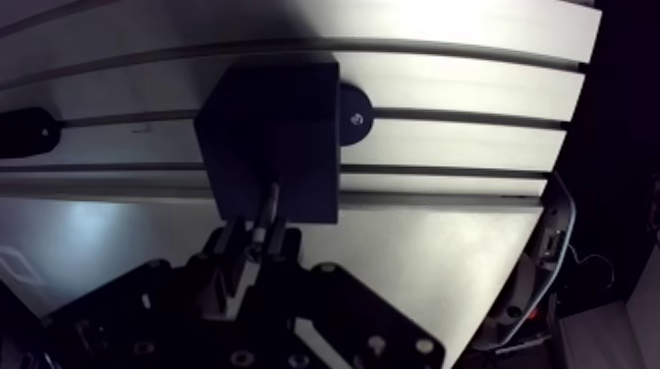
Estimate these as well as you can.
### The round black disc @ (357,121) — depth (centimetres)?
It's about 24.6cm away.

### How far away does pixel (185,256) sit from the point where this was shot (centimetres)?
Close to 37.1cm.

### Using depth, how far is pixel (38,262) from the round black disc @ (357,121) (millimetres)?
roughly 495mm

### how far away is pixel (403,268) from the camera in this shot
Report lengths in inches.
Pixel (403,268) sits about 14.1in away.

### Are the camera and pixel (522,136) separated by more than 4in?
Yes.

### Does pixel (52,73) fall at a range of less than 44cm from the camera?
Yes.

